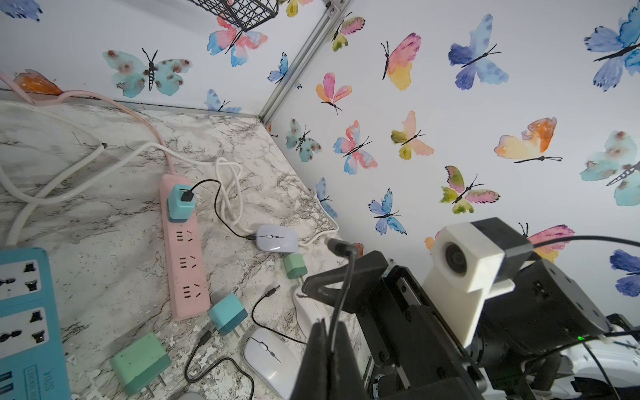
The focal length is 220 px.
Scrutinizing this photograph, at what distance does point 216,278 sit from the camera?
387 millimetres

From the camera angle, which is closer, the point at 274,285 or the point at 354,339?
the point at 274,285

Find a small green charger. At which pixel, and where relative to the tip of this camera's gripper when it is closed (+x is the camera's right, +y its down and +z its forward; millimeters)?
[294, 265], offset (-64, 77, 398)

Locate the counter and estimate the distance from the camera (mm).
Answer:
[104, 194], 336 mm

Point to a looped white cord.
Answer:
[229, 187]

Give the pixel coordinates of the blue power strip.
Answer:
(24, 312)

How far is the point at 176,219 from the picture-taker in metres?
0.351

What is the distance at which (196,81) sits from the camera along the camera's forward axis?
21.10 inches

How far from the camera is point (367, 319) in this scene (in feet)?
0.656

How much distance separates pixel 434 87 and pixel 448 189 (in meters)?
0.254

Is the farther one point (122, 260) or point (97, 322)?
point (122, 260)

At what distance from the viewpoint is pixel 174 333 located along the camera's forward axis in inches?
12.16

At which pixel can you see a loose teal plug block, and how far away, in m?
[227, 314], 0.343 m

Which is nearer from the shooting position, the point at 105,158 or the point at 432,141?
the point at 105,158

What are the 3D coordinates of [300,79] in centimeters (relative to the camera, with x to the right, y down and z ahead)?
(-7.5, -38.7, 74.5)

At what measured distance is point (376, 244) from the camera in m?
0.759

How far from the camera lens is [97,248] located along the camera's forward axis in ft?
0.977

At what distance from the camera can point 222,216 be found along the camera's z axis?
1.498ft

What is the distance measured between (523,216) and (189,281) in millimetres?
735

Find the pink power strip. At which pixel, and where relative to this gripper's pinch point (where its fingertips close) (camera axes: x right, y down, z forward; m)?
(184, 249), offset (-0.216, 0.015, 0.252)

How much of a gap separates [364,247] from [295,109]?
0.509m

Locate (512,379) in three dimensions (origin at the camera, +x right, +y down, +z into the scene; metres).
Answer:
(0.147, 0.127, 0.173)

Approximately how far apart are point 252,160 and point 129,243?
0.352 metres
